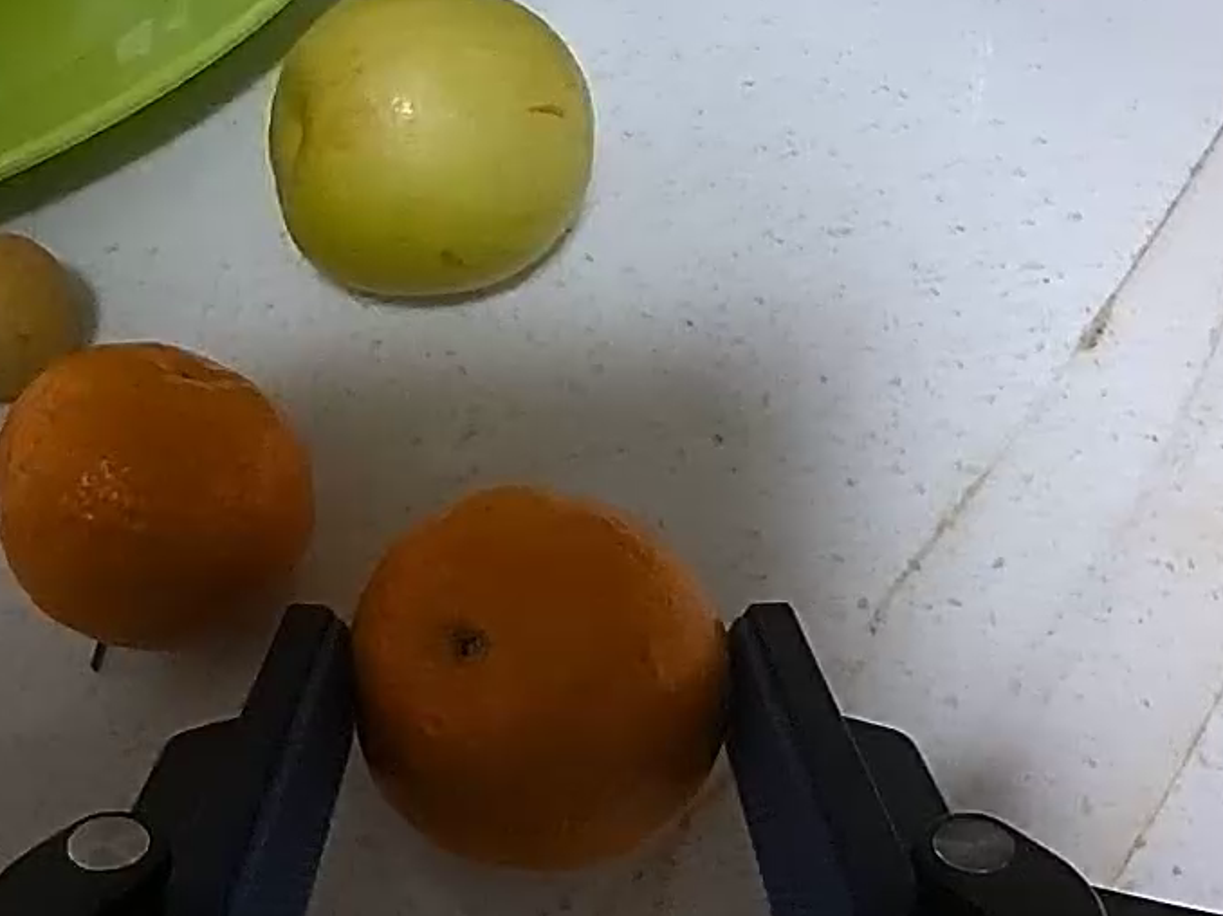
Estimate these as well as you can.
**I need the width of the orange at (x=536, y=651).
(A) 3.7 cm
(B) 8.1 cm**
A

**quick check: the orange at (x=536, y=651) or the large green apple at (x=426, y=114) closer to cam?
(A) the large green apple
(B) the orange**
B

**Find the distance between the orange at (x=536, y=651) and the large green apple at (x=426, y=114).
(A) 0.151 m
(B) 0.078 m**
B

